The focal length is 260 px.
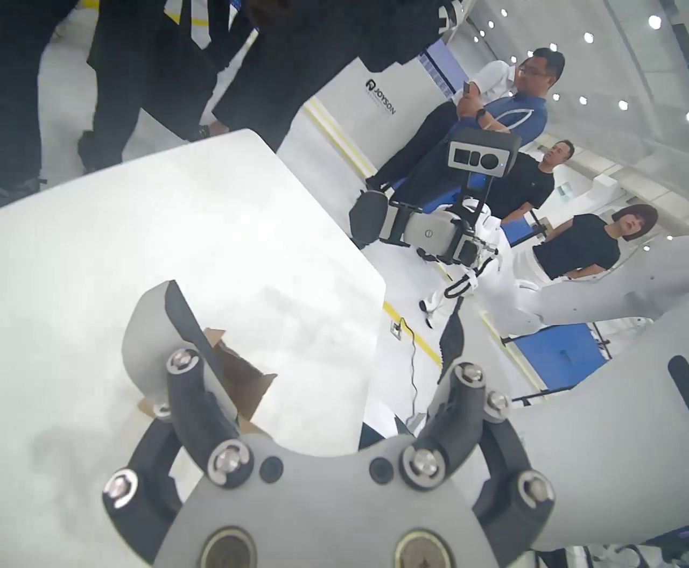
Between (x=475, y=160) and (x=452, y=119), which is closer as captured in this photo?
(x=475, y=160)

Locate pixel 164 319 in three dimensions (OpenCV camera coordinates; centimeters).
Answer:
(-5.5, 1.0, 8.4)

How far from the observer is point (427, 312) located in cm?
244.7

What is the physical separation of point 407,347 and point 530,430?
5.224ft

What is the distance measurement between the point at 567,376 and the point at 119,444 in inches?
208.70

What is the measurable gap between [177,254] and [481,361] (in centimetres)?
40.7

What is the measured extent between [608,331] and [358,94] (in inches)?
175.03

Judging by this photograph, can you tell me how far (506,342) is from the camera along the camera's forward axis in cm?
379.3

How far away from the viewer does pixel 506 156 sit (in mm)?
246

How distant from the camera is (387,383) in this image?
5.239 ft

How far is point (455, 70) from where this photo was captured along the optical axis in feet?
9.625

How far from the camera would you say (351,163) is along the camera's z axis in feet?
9.737

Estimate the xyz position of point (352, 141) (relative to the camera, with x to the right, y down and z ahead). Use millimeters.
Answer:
(265, -1703, 2946)

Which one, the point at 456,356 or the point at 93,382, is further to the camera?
the point at 93,382

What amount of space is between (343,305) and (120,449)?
46.4 cm

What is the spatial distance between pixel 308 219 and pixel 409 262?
2.269m

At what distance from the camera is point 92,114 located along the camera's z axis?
1.017m

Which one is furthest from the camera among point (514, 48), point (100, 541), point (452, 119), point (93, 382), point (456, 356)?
point (514, 48)

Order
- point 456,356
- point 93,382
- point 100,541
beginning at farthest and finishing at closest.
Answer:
point 93,382 → point 100,541 → point 456,356

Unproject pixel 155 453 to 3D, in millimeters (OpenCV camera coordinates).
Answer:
(-52, 49, 74)

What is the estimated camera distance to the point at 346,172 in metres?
2.754

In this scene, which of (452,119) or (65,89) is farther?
(452,119)

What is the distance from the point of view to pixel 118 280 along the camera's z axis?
30.5 centimetres
